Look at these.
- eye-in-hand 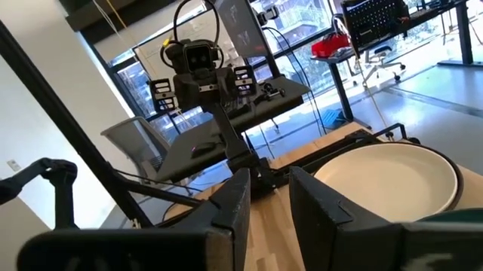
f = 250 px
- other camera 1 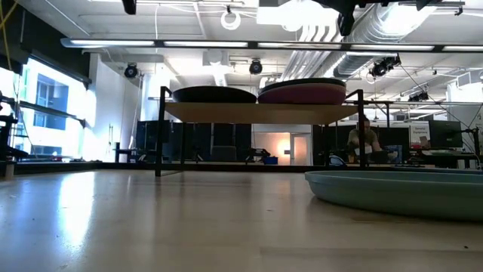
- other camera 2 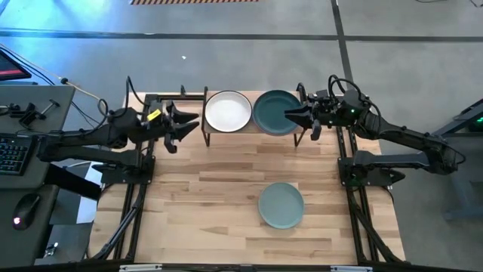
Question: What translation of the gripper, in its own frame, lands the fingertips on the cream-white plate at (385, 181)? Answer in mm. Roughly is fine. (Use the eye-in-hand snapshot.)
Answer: right by 198, down by 136, forward by 222

